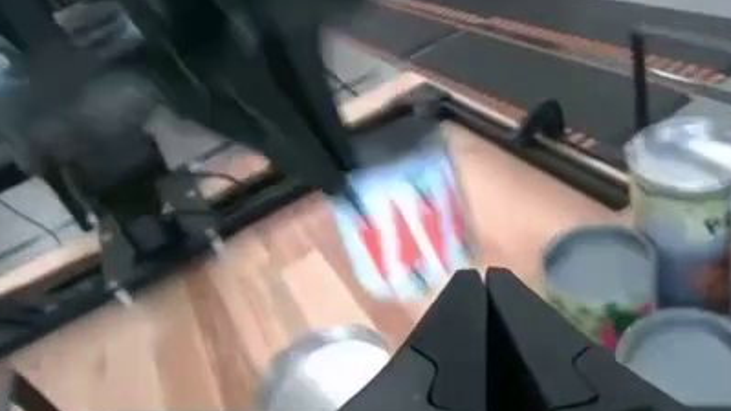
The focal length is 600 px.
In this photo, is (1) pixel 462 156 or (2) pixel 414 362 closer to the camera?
(2) pixel 414 362

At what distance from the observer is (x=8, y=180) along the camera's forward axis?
0.998 meters

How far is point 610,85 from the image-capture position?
2.496 meters

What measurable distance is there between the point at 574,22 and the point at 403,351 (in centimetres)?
340.7

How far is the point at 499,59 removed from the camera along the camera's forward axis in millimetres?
3057

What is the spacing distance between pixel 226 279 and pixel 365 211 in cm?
39.5

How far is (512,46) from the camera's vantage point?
3.133 metres

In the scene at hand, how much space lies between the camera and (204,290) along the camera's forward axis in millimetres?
622

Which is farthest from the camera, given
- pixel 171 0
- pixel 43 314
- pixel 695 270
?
pixel 43 314

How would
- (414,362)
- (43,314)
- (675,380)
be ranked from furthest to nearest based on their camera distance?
(43,314) → (675,380) → (414,362)

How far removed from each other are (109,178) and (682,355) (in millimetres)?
525

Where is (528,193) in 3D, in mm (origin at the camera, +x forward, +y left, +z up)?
(573, -161, 12)

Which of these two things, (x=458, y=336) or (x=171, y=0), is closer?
(x=458, y=336)

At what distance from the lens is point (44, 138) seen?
0.199 metres

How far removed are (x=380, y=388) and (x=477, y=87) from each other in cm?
294.1

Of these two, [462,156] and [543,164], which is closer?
[543,164]

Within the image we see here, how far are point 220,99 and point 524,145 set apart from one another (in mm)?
447

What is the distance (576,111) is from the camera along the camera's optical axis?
2.429 m

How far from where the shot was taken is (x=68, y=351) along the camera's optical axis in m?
0.613

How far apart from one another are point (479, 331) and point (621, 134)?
91.86 inches

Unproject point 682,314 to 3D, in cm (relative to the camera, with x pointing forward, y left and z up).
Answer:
(28.1, -15.7, -5.4)

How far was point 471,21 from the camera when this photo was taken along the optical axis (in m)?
3.620

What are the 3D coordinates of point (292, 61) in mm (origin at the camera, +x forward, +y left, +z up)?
(249, 30, 60)
